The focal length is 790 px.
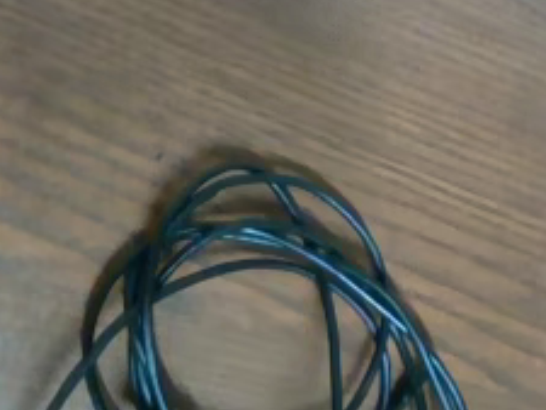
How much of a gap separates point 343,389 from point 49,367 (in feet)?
0.435

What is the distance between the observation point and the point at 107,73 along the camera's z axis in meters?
0.332

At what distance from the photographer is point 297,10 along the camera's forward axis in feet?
1.214

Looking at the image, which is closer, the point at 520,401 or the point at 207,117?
the point at 207,117

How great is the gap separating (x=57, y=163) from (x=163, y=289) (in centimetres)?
6.7

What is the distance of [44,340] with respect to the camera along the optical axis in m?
0.308

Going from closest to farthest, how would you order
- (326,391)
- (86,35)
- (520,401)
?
(86,35), (326,391), (520,401)

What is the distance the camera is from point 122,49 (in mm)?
335

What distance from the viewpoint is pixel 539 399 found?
39.9 centimetres

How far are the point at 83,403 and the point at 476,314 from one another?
0.640ft

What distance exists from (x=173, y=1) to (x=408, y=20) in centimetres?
11.8

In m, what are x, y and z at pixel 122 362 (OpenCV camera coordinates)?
(-0.062, 0.065, 0.319)

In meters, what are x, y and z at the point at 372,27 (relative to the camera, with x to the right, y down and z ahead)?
(0.047, -0.083, 0.385)

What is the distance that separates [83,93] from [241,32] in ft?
0.254

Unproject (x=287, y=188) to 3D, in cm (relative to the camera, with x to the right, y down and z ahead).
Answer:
(0.6, -0.7, 35.4)

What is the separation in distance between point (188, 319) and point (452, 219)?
0.467ft

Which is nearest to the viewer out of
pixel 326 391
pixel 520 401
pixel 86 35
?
pixel 86 35

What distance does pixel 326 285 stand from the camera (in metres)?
0.356

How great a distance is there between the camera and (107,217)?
1.063 feet

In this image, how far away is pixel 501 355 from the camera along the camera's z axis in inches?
15.46

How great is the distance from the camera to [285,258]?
1.158 ft

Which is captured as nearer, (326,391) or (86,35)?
(86,35)

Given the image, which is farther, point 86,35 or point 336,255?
point 336,255
